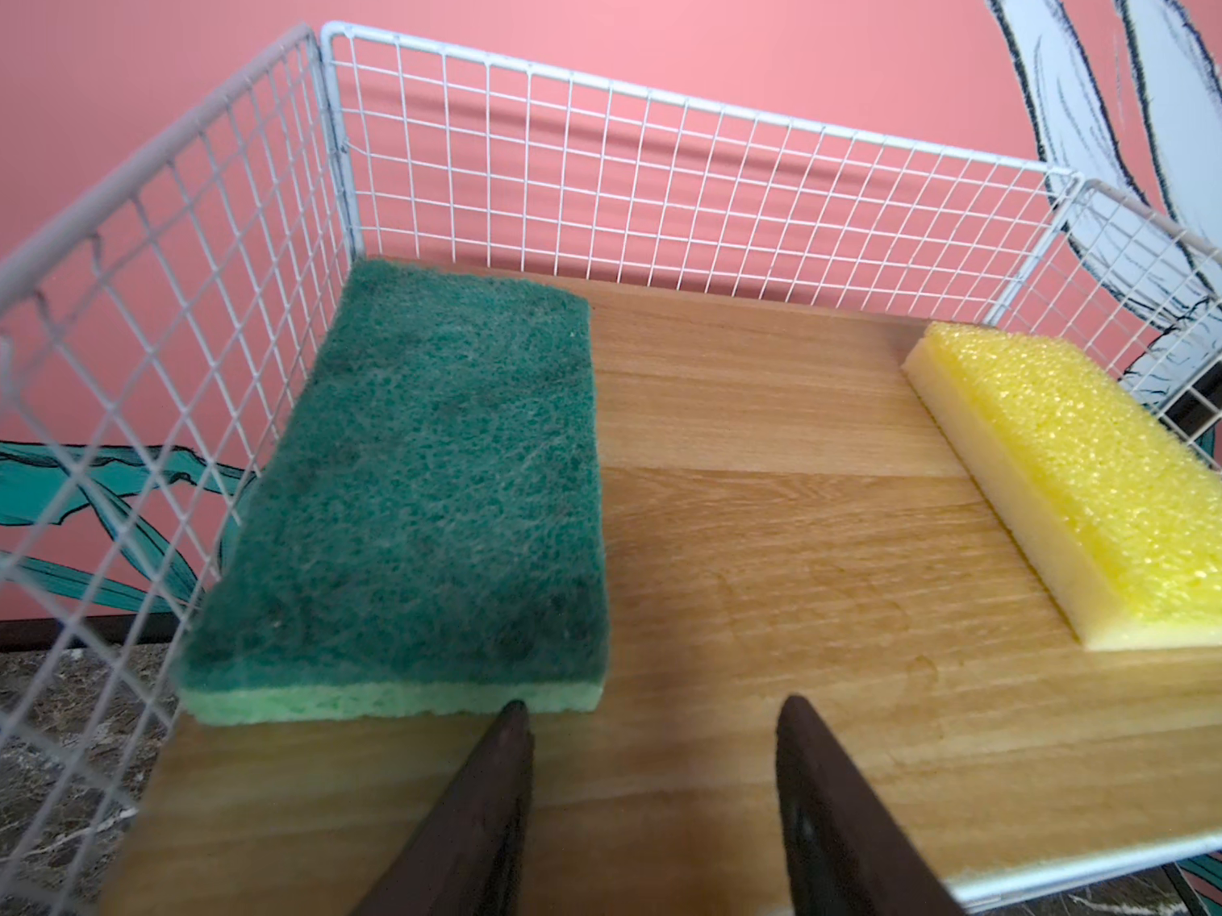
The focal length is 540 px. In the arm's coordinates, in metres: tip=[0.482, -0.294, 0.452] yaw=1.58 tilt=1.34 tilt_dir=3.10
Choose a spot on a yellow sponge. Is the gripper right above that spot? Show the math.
Yellow sponge: pixel (1162, 564)
Going straight down, the gripper lands at: (627, 765)
Error right in the picture ≈ 0.136 m
Error up in the picture ≈ 0.045 m
Picture right, in the arm's axes = (cos(yaw), sin(yaw)) = (cos(1.58), sin(1.58)) = (-0.009, 1.000)
Picture up, in the arm's axes = (-sin(yaw), cos(yaw)) = (-1.000, -0.009)
Move = error right × picture right + error up × picture up = 0.136 × (-0.009, 1.000) + 0.045 × (-1.000, -0.009) = (-0.046, 0.136) m
Goal = tip + move = (0.482, -0.294) + (-0.046, 0.136) = (0.436, -0.158) m
Length of the move = √((-0.046)² + 0.136²) = 0.144 m
Lined up (within 0.02 m)? 0.144 ≥ 0.02, so no
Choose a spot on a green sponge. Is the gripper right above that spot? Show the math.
Green sponge: pixel (410, 591)
Going straight down, the gripper lands at: (627, 765)
Error right in the picture ≈ -0.044 m
Error up in the picture ≈ 0.017 m
Picture right, in the arm's axes = (cos(yaw), sin(yaw)) = (cos(1.58), sin(1.58)) = (-0.009, 1.000)
Picture up, in the arm's axes = (-sin(yaw), cos(yaw)) = (-1.000, -0.009)
Move = error right × picture right + error up × picture up = -0.044 × (-0.009, 1.000) + 0.017 × (-1.000, -0.009) = (-0.017, -0.044) m
Goal = tip + move = (0.482, -0.294) + (-0.017, -0.044) = (0.465, -0.338) m
Length of the move = √((-0.017)² + (-0.044)²) = 0.047 m
Lined up (within 0.02 m)? 0.047 ≥ 0.02, so no
